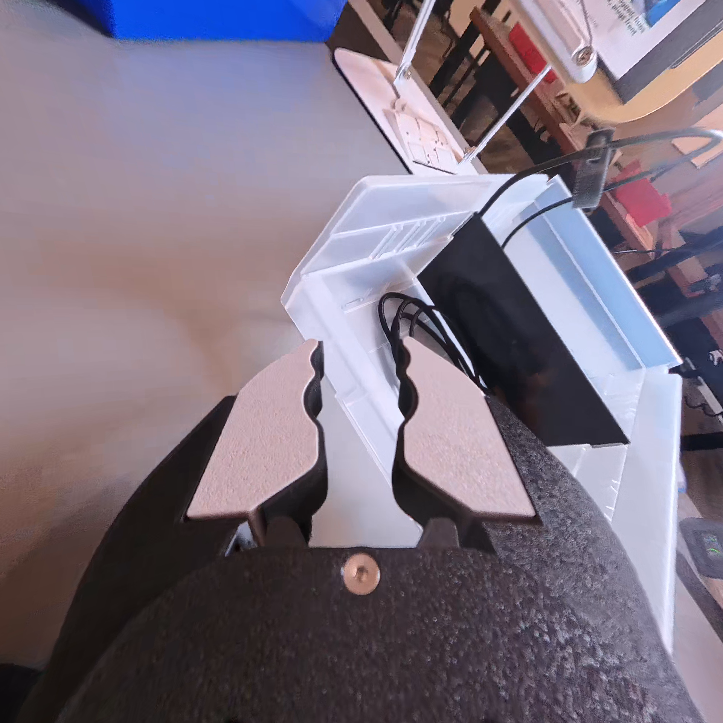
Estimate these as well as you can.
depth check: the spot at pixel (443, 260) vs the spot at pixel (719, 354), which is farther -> spot at pixel (719, 354)
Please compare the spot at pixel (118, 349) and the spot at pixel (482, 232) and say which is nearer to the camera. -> spot at pixel (118, 349)
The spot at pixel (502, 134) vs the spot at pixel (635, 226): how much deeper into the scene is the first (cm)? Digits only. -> 190.9
